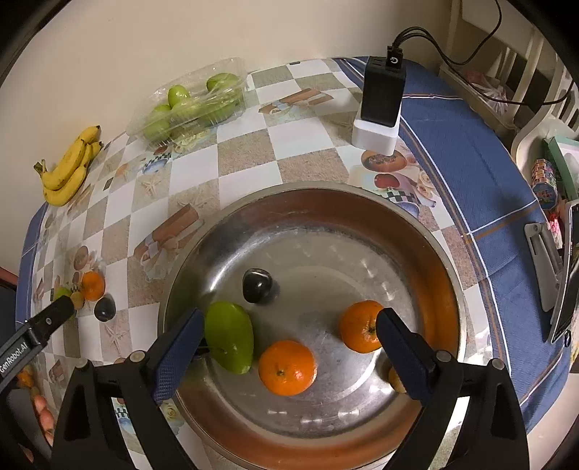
pixel <190, 425> / the orange at <360, 325> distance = 0.15 m
depth to the orange at <360, 325> = 0.13 m
more distant: pixel <140, 168> or the dark plum at <256, 283> = Pixel <140, 168>
the metal bowl at <439, 260> camera range = 0.13 m
the green mango at <231, 338> z distance from camera = 0.14 m
